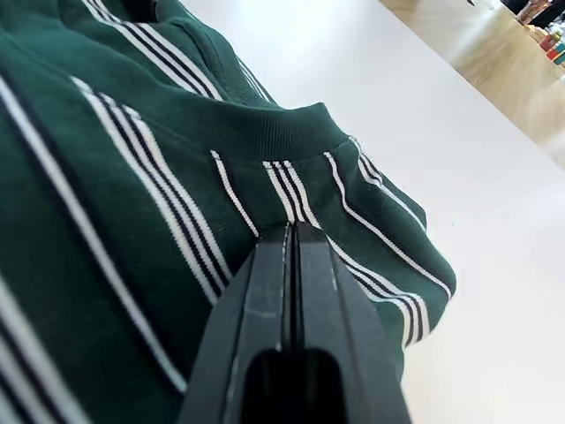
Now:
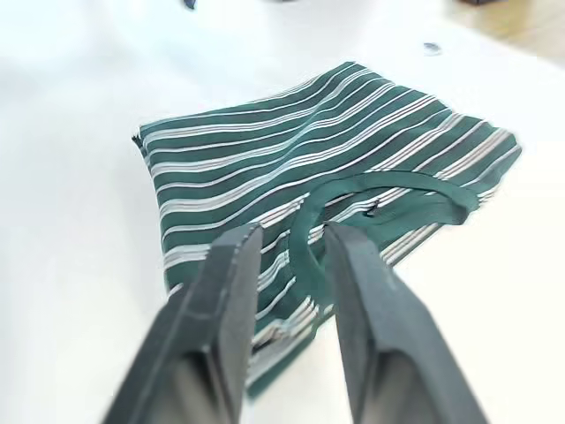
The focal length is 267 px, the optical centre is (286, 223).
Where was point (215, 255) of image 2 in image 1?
on the gripper
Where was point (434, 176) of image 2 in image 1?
moved
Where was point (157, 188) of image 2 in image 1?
out of view
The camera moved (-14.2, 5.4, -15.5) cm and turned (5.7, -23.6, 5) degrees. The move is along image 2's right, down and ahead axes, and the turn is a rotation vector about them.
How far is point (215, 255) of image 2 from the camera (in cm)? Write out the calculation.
Match in image 1: it moves with the camera, so can't triangulate
Estimated depth ≈ 7.0 cm
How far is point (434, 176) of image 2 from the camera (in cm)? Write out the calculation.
Match in image 1: it moved, so can't triangulate
Estimated depth ≈ 21.9 cm
